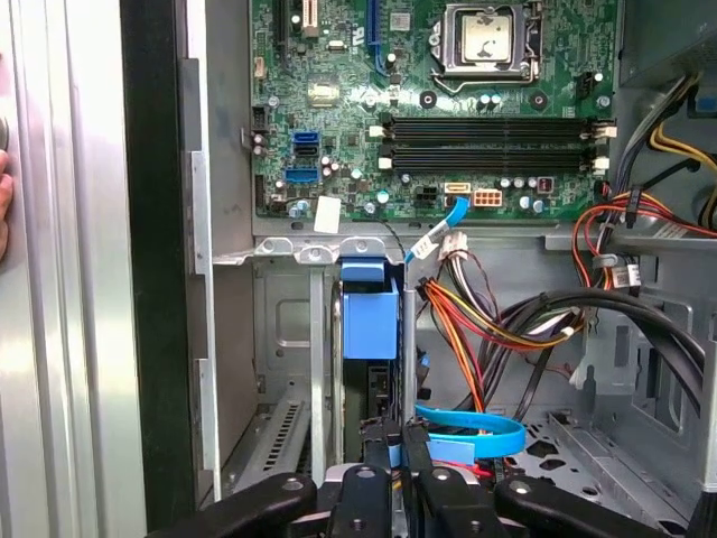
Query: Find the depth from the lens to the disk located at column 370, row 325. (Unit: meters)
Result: Approx. 0.176 m.
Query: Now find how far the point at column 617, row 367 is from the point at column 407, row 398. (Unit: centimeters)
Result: Approx. 16.7 cm.
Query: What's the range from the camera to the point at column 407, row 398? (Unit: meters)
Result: Approx. 0.189 m.
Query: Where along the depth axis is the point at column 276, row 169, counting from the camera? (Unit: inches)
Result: Approx. 12.2 in.
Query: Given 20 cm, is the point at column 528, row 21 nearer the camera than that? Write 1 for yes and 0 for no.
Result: 0
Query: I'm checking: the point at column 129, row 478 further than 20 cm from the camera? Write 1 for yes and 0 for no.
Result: 1
